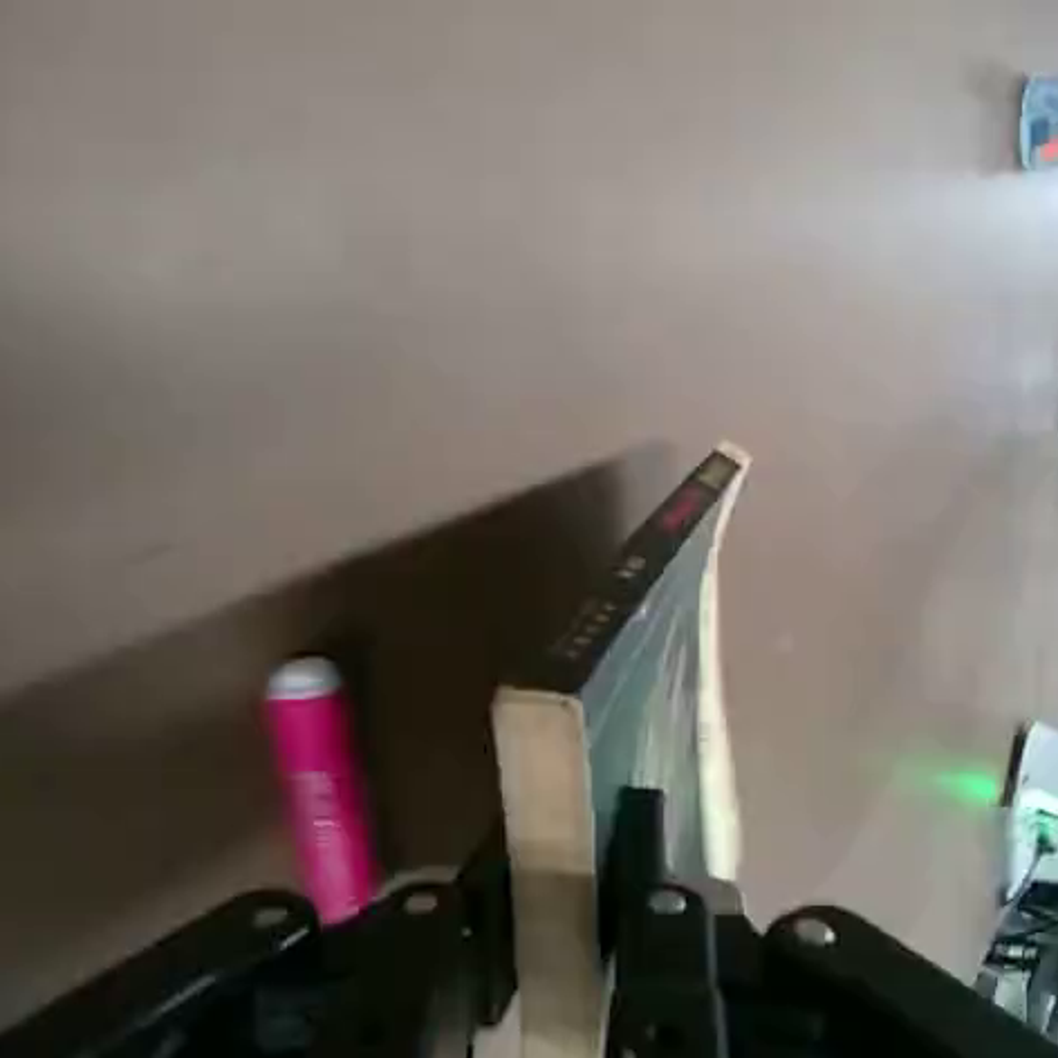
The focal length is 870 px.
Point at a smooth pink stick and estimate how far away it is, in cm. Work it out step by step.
Position in the image: (323, 787)
Edge pixels: (284, 797), (361, 781)
Size in the image = √((361 − 284)² + (797 − 781)²) = 79 px
Physical size ≈ 1.8 cm
Depth = focal length × physical size ÷ size in the image = 870 × 1.8 ÷ 79 = 19.8 cm
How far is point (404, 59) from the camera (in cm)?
21.9
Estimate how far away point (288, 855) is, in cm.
21.3
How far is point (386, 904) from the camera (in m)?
0.109
